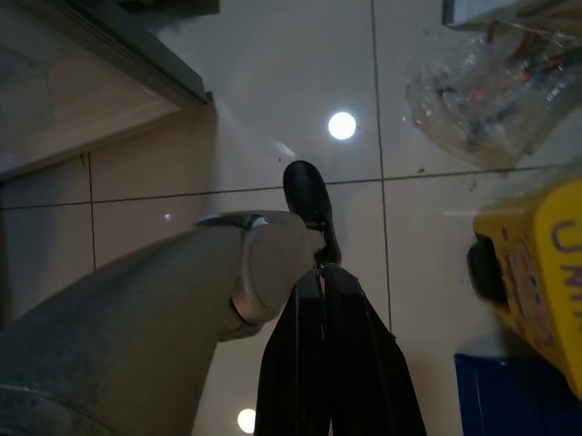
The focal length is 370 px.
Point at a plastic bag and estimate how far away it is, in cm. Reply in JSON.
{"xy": [487, 100], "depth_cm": 56.1}
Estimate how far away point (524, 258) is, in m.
0.410
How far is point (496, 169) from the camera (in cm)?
57.9
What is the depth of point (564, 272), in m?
0.364
